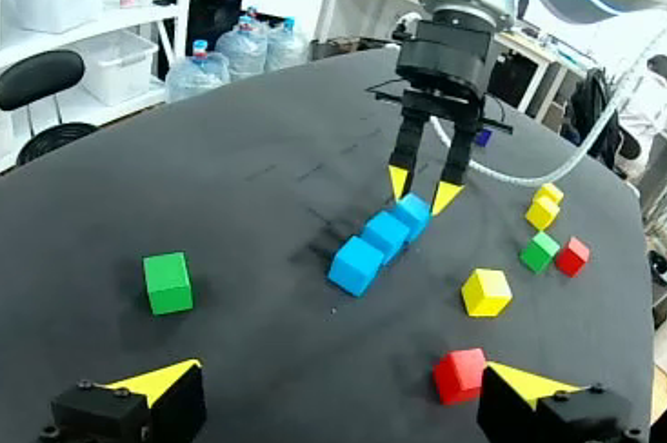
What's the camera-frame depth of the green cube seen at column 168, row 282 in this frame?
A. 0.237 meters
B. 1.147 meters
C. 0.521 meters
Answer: A
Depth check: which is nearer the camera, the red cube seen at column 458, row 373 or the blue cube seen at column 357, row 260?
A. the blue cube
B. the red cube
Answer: B
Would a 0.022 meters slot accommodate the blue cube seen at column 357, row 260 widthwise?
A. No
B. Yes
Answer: A
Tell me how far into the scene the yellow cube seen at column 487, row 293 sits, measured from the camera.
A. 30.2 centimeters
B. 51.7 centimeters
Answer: A
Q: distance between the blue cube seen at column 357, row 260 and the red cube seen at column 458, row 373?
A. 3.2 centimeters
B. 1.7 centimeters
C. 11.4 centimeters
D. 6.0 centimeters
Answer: C
